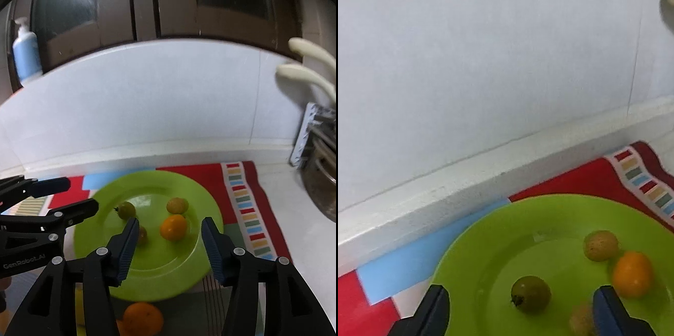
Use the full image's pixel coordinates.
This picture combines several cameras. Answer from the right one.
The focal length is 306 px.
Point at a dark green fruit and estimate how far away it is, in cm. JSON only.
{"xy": [531, 295], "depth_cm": 20.9}
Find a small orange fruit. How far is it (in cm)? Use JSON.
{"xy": [633, 274], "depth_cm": 21.9}
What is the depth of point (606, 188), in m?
0.32
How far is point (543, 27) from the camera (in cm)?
22.9
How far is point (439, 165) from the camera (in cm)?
25.8
